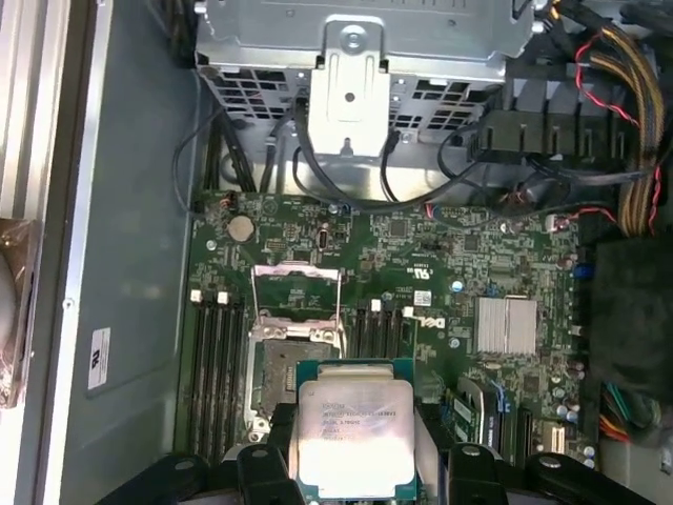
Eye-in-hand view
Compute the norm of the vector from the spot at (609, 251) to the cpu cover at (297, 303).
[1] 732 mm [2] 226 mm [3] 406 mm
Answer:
2
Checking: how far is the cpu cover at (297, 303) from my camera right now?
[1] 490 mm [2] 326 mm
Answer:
2
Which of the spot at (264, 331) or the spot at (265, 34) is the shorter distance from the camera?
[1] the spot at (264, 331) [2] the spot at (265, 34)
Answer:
2
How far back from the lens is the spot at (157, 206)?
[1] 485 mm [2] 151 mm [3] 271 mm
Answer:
3
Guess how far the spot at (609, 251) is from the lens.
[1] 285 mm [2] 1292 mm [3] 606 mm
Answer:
1
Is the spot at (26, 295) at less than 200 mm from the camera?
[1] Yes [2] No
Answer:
2
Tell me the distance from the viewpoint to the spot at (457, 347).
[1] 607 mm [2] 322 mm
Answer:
2
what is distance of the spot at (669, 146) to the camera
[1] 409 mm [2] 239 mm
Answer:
2
